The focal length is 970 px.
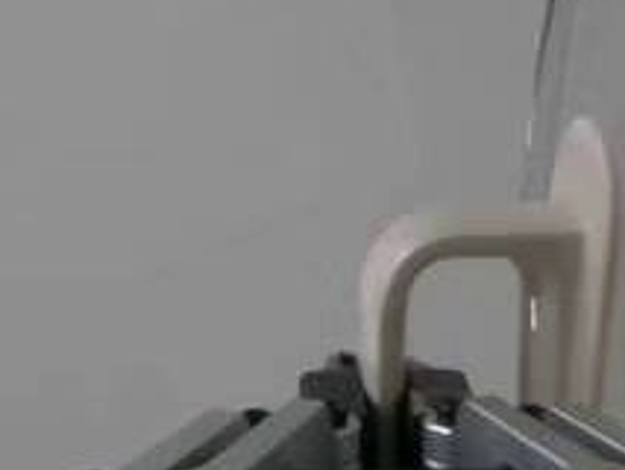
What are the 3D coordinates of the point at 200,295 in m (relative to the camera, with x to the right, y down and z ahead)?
(-0.084, 0.044, 0.739)

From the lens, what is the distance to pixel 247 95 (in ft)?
2.17

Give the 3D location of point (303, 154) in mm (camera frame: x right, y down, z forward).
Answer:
(-6, -57, 671)

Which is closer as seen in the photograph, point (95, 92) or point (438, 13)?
point (438, 13)

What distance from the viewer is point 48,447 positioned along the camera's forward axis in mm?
835

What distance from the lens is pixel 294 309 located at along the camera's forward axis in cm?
72.5

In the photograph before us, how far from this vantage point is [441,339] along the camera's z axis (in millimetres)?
712

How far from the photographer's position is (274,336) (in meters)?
0.74

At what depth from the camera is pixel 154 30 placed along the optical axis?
2.151 ft

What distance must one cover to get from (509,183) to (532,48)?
3.71 inches

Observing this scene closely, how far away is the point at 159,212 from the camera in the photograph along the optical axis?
0.72 metres

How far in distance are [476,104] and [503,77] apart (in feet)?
0.08

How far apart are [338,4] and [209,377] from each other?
31.5 centimetres

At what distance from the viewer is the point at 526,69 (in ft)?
2.01

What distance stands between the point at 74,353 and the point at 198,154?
8.33 inches

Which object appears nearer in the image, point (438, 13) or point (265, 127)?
point (438, 13)

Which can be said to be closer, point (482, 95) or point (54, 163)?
point (482, 95)
